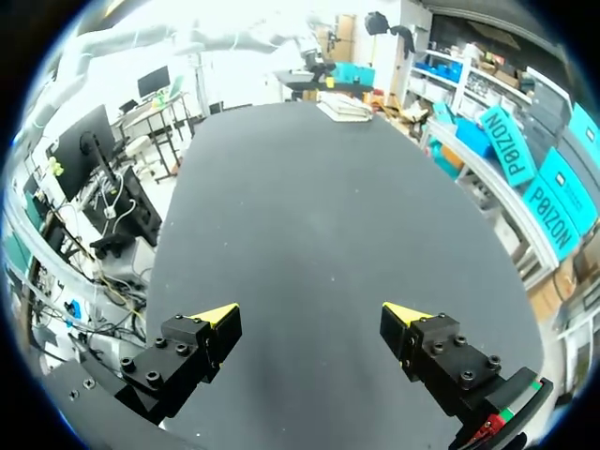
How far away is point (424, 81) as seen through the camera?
6.956 feet

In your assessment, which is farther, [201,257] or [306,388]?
[201,257]

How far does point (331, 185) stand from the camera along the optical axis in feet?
1.21

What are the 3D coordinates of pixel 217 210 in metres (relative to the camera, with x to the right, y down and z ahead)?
(-0.160, -0.039, 0.317)

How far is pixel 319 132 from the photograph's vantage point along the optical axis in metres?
0.52

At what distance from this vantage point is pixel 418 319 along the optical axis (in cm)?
8.1

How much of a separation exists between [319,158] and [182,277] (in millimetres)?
361

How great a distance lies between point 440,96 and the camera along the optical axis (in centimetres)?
197.4

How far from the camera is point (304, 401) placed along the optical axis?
6.17 inches

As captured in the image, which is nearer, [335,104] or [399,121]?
[335,104]

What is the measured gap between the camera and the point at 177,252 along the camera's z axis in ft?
0.85

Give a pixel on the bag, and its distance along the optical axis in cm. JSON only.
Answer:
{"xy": [344, 108], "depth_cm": 56.6}

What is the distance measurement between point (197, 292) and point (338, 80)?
5.312 feet

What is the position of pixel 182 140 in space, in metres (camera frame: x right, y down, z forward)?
(-1.686, -1.225, 2.012)

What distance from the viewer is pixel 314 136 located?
0.50 m

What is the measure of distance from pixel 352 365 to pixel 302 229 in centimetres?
20.2

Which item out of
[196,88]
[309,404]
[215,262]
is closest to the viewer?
[309,404]

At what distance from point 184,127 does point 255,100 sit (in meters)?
1.21
